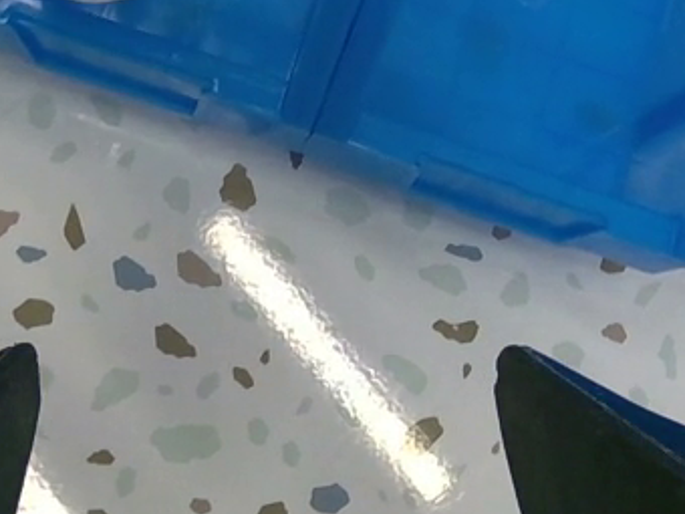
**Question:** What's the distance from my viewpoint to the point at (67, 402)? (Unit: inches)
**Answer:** I'd estimate 12.1 in.

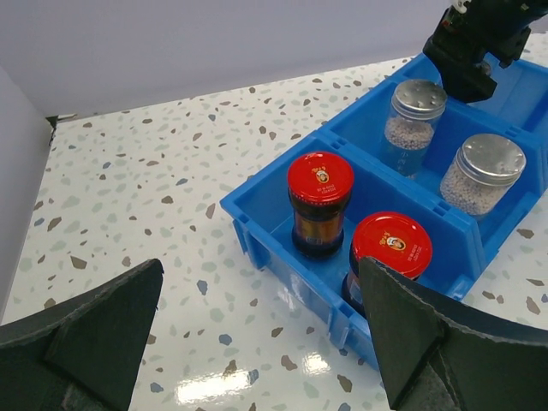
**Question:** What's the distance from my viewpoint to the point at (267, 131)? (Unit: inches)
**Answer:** I'd estimate 22.9 in.

